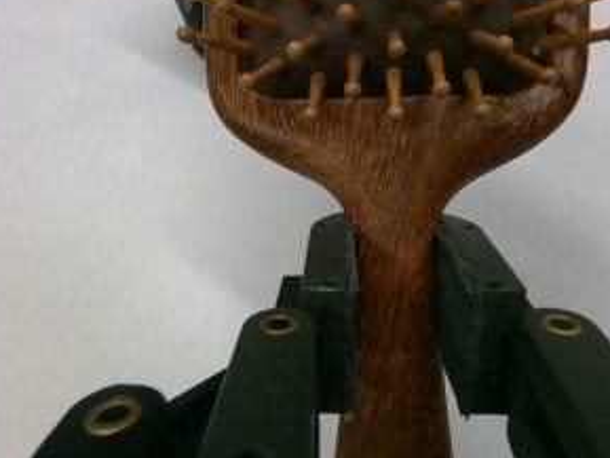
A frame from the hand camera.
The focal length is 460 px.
Query: I'm wondering how far the hairbrush at (395, 161) is from the point at (336, 180). Use cm. Answer in a sentence.
Result: The distance is about 1.2 centimeters.
Query: Tell me how far into the scene the hairbrush at (395, 161) sits, measured from the camera. Use cm. Tell me briefly.
Result: 8.4 centimeters from the camera.
Query: What is the distance between the camera and the point at (74, 47), in cm? Tell me briefly.
Result: 28.8 centimeters from the camera.
Query: Is it the case that the point at (237, 220) lies farther from the camera than the point at (488, 64)?
Result: yes
